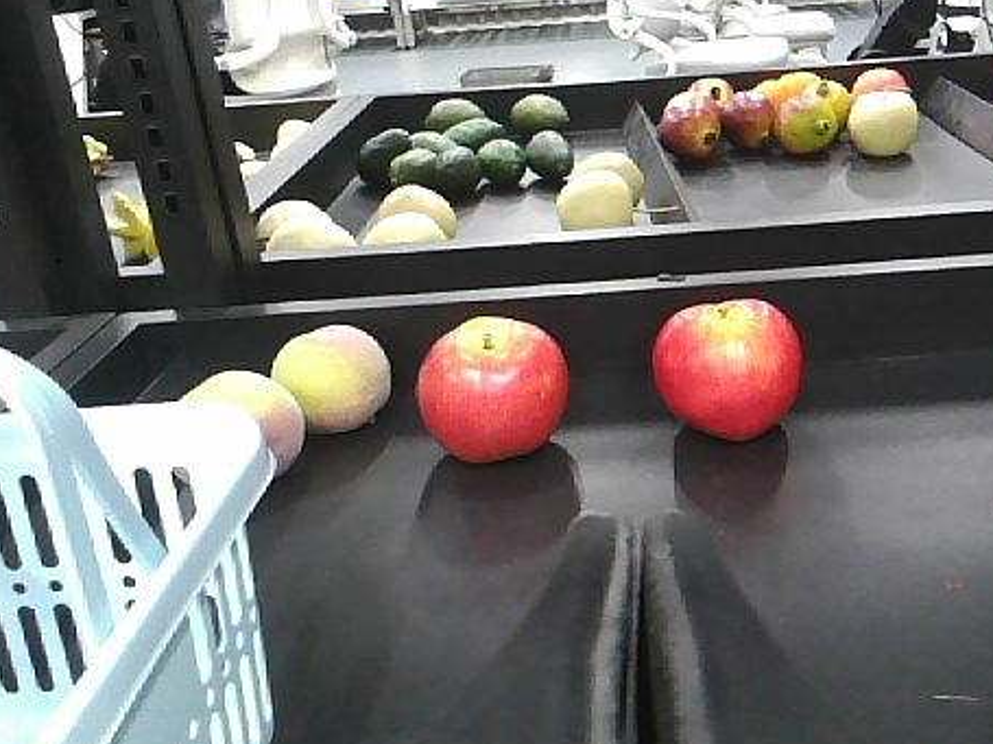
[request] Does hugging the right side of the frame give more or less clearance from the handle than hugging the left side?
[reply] more
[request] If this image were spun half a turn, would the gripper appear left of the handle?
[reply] yes
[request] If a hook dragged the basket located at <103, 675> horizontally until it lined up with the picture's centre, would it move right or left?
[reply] right
